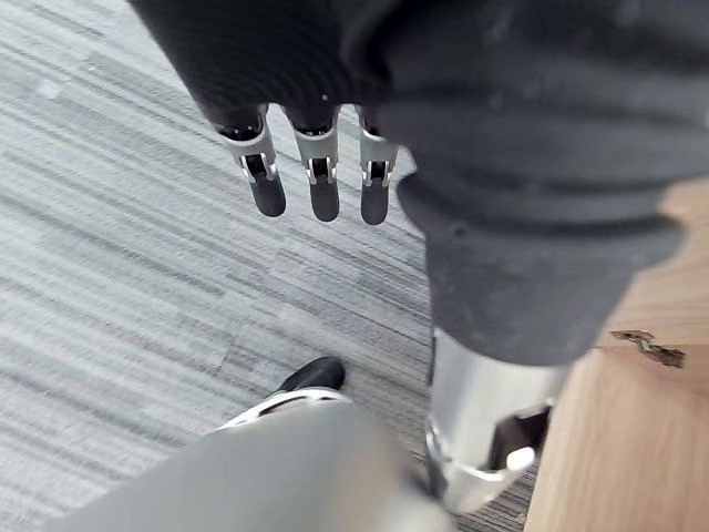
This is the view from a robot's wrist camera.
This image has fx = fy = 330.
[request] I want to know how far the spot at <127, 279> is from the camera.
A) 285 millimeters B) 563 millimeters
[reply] B
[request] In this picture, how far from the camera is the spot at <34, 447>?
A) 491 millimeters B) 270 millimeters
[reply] A
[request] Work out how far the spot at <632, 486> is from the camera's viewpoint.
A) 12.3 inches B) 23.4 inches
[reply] B
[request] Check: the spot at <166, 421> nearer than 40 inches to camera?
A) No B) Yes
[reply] B
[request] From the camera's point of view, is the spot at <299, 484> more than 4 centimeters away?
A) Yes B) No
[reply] A
